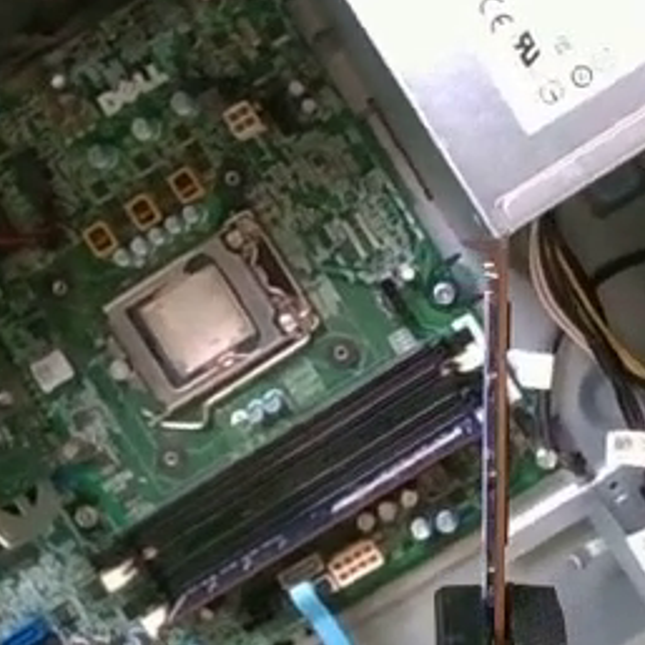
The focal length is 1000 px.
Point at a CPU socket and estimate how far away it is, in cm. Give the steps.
Location: (209, 319)
Edge pixels: (137, 368), (287, 268)
Size in pixels = √((287 − 137)² + (368 − 268)²) = 180 px
Real size ≈ 6.6 cm
Depth = focal length × real size ÷ size in pixels = 1000 × 6.6 ÷ 180 = 36.7 cm
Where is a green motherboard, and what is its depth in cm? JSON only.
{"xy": [149, 257], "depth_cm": 36.2}
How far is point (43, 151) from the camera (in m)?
0.361
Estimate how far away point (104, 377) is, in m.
0.366
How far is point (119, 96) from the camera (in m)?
0.359
